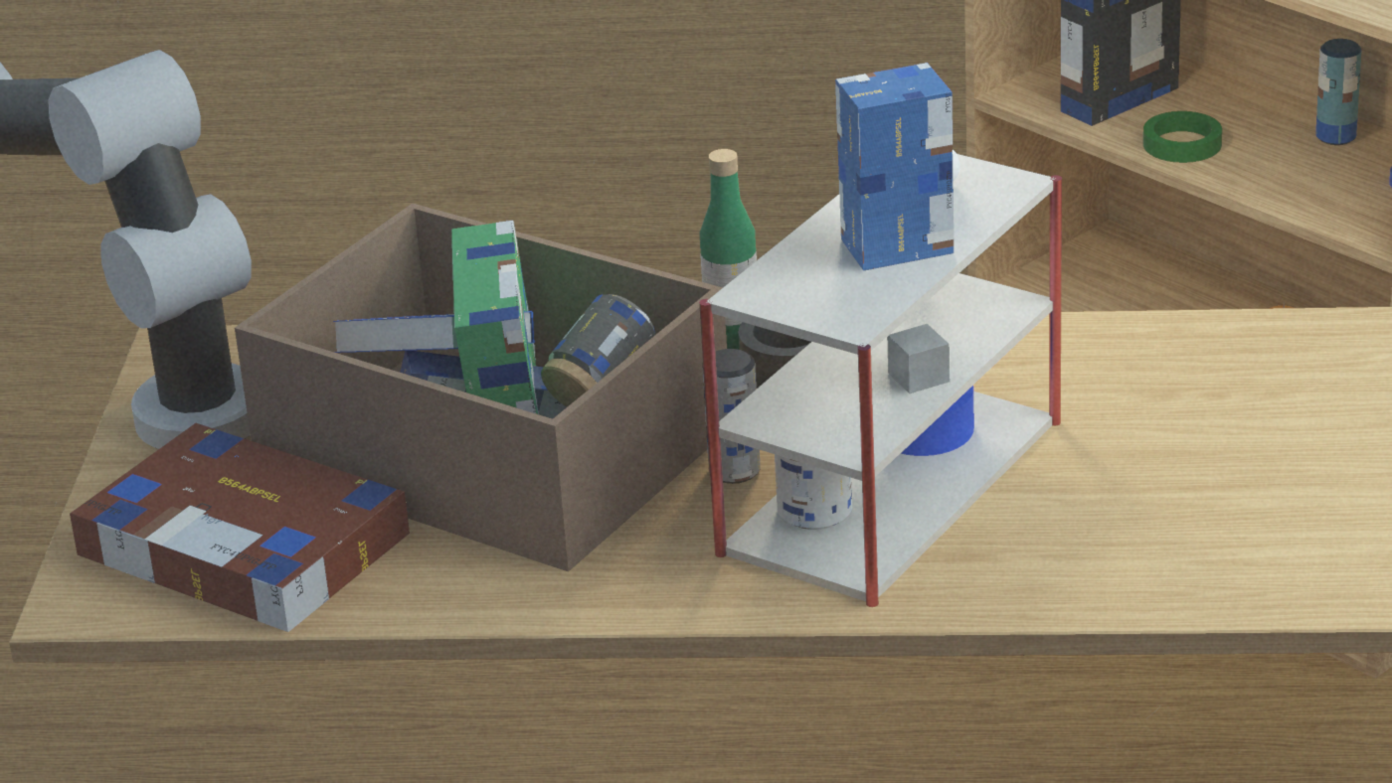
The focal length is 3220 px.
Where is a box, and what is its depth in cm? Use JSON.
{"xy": [241, 526], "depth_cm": 317.8}
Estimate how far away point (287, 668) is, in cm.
444.1
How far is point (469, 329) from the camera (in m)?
3.189
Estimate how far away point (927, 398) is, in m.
3.126
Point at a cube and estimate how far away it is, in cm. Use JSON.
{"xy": [918, 358], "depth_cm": 311.9}
